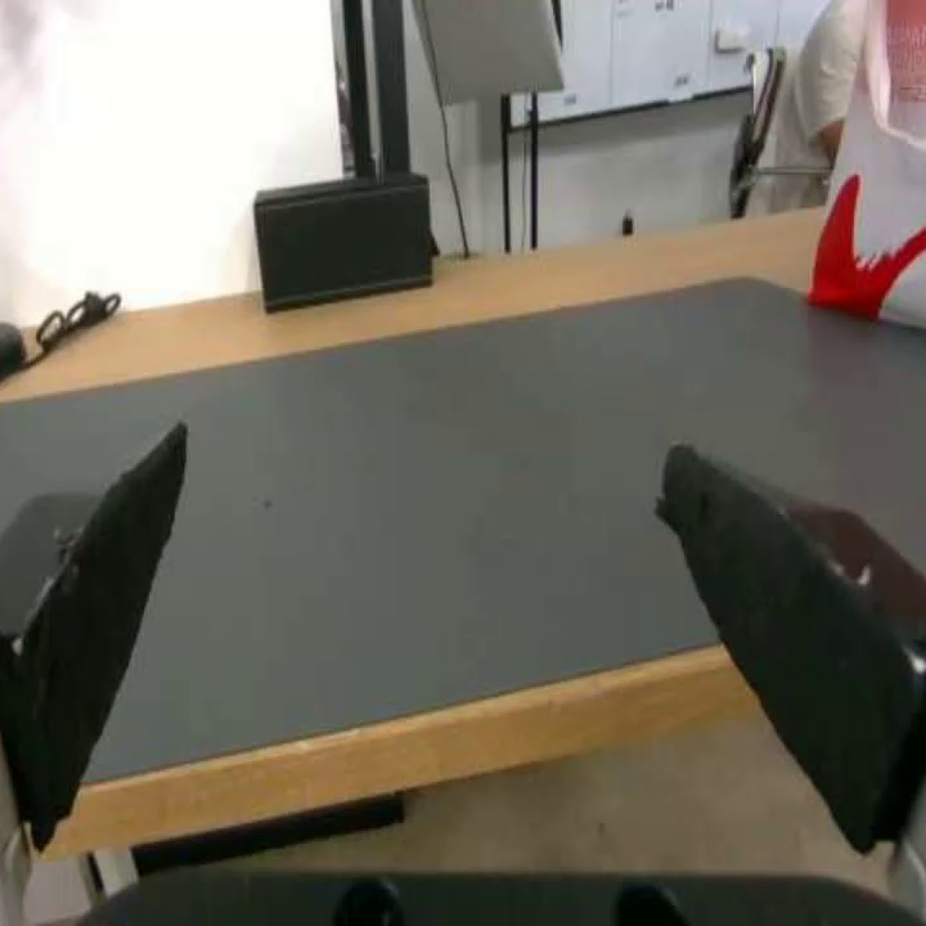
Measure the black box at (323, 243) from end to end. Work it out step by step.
Real size ~ 19.5 cm
Opposite edges: (259, 252), (429, 229)
Size in pixels = sqrt((429 - 259)**2 + (252 - 229)**2) = 172 px
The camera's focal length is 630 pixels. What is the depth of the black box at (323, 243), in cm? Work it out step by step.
Depth = focal length * real size / size in pixels = 630 * 19.5 / 172 = 71.4 cm
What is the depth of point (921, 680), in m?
0.072
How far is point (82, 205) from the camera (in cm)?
78.3
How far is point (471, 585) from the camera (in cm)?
29.6
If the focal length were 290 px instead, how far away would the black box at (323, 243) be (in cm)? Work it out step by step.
Depth = focal length * real size / size in pixels = 290 * 19.5 / 172 = 32.9 cm
